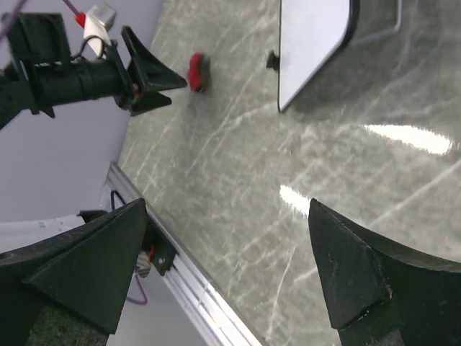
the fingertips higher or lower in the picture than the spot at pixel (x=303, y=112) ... Lower
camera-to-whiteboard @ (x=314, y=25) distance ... 259 mm
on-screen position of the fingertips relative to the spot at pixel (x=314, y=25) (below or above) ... Below
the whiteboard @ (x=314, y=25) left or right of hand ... Right
